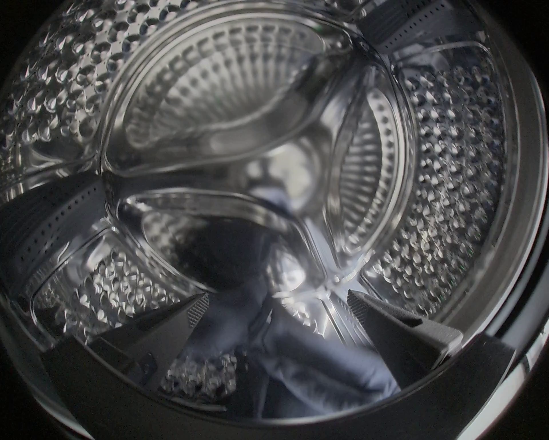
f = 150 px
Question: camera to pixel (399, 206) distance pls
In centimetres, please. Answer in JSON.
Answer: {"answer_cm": 24.1}

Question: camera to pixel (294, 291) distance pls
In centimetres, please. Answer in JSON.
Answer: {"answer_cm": 26.3}

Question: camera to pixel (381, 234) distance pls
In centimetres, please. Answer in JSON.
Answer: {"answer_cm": 26.2}

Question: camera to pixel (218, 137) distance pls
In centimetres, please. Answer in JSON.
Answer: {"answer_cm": 14.2}

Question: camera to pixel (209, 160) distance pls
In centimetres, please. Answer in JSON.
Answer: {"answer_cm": 14.9}

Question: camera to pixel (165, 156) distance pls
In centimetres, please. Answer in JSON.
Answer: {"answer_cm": 14.1}

